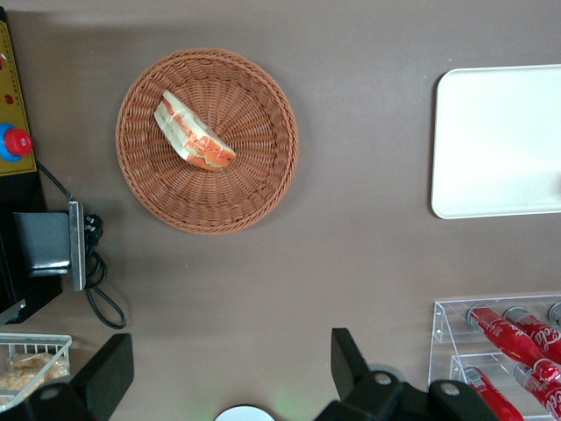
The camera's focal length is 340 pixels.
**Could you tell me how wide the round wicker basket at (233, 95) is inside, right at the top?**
0.27 metres

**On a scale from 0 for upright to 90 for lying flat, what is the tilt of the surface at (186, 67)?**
36°

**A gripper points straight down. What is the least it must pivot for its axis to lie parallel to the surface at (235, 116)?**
86°

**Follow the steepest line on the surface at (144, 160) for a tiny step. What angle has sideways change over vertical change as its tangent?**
41°

